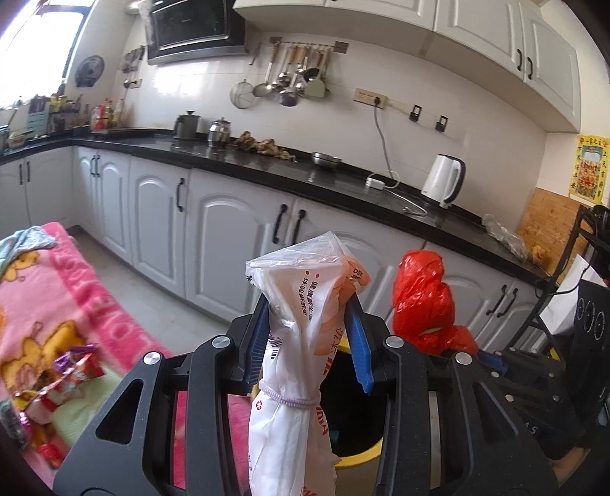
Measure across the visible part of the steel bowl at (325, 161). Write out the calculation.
Actual size ≈ 12.7 cm
Opposite edges: (311, 157), (339, 164)
Size in the image = √((339 − 311)² + (164 − 157)²) = 29 px
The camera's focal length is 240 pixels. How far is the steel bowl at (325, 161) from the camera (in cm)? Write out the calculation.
Distance from the camera = focal length × actual size ÷ size in the image = 240 × 12.7 ÷ 29 = 105.1 cm
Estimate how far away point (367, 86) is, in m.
0.937
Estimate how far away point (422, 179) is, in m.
1.025
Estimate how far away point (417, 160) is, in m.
1.002
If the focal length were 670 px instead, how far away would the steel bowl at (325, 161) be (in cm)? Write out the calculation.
Distance from the camera = focal length × actual size ÷ size in the image = 670 × 12.7 ÷ 29 = 293.4 cm
